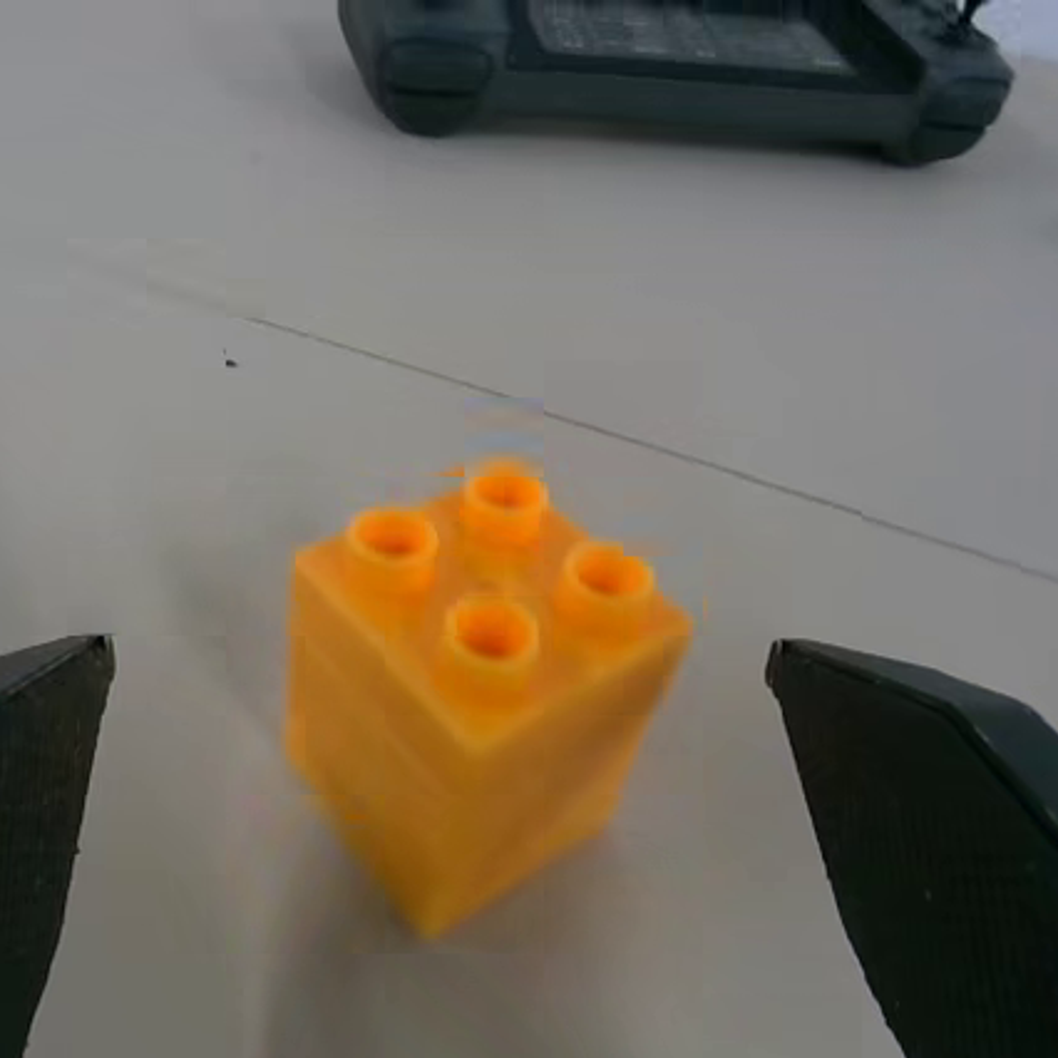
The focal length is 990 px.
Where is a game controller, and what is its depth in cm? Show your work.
Location: (684, 55)
Endpoints: (363, 84), (1012, 84)
Size in pixels = 1012 − 363 = 649 px
Actual size ≈ 20.8 cm
Distance from the camera = focal length × actual size ÷ size in pixels = 990 × 20.8 ÷ 649 = 31.7 cm
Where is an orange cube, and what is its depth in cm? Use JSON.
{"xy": [473, 689], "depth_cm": 9.8}
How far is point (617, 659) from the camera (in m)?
0.104
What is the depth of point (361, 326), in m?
0.218
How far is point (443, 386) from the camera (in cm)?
20.3
